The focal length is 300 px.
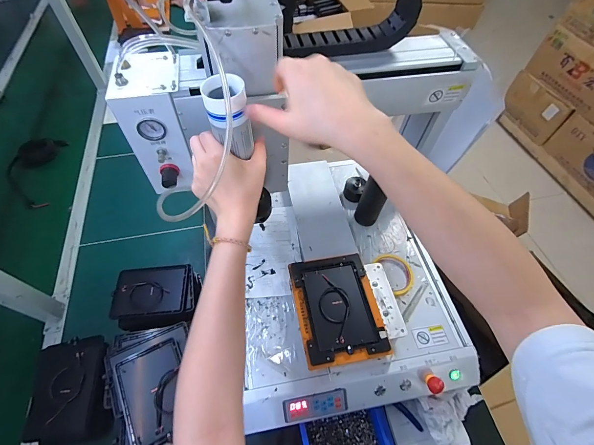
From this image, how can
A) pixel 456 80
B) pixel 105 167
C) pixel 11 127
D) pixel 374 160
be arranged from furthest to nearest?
pixel 11 127 → pixel 105 167 → pixel 456 80 → pixel 374 160

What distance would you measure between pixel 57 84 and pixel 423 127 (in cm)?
175.8

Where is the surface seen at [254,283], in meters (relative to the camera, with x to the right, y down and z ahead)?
(-0.093, 0.130, 0.652)

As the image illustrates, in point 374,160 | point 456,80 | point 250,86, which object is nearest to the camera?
point 374,160

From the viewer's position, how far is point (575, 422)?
21.3 cm

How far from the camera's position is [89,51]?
117.4cm

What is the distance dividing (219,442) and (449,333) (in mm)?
524

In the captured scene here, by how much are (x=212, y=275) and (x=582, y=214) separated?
2.790 metres

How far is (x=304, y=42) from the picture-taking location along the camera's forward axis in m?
0.500

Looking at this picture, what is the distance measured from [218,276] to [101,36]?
1835 millimetres

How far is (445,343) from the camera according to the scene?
0.619 meters

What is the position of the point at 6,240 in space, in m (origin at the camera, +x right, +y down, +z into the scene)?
(-0.942, 0.056, 0.936)

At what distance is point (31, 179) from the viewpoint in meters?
1.046

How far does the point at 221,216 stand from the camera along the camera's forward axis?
1.215 feet

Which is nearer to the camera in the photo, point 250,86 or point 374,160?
point 374,160

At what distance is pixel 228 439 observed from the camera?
27.8 centimetres

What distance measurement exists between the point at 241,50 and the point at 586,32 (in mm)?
2693

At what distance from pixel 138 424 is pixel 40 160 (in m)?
1.035

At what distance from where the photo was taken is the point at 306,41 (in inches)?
19.73

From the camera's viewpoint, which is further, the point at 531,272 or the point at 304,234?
the point at 304,234

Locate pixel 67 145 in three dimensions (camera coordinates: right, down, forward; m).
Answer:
(-0.899, -0.303, 1.130)

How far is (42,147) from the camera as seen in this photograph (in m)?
1.083

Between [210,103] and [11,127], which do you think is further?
[11,127]
